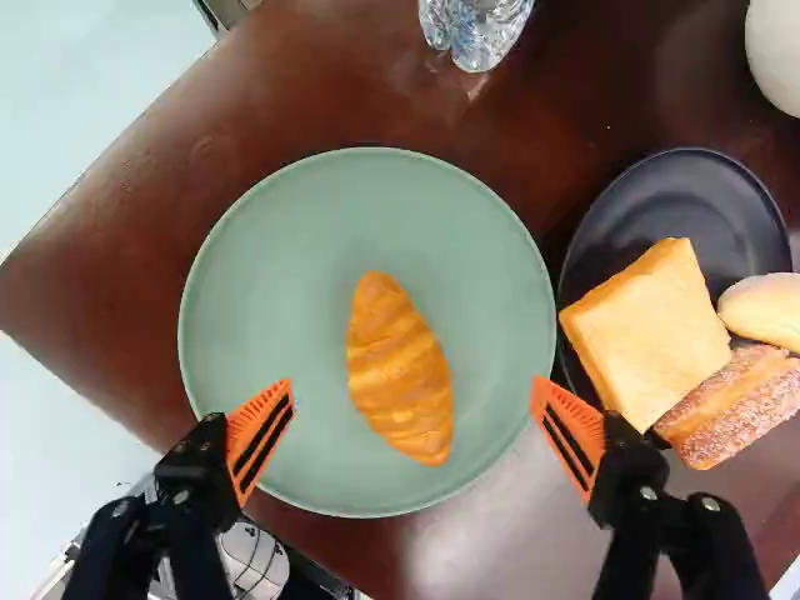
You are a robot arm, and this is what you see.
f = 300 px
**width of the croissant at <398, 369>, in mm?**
63

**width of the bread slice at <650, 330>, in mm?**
110

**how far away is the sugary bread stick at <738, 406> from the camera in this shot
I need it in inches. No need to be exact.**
8

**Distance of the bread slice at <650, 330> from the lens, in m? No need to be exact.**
0.21

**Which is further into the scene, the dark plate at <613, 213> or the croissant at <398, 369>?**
dark plate

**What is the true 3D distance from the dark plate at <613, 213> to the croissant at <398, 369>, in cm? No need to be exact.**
21

